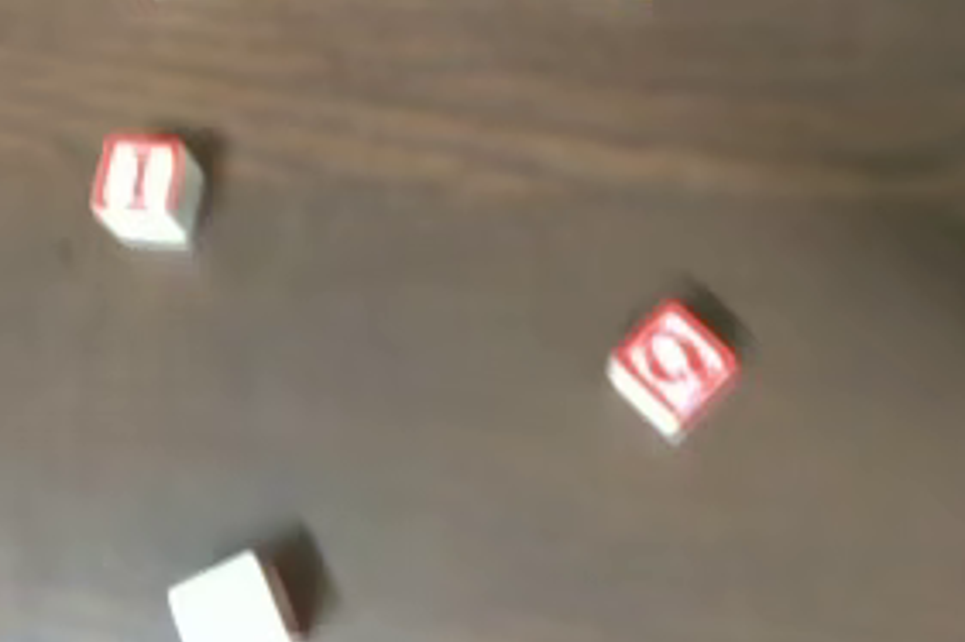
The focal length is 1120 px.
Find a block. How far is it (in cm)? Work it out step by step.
Position in the image: (674, 365)
Edges: (634, 330), (709, 405)
Size in the image = √((709 − 634)² + (405 − 330)²) = 106 px
Real size ≈ 3.5 cm
Distance = focal length × real size ÷ size in the image = 1120 × 3.5 ÷ 106 = 37.0 cm
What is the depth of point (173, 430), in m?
0.41
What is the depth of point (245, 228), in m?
0.43
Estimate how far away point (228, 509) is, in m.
0.40
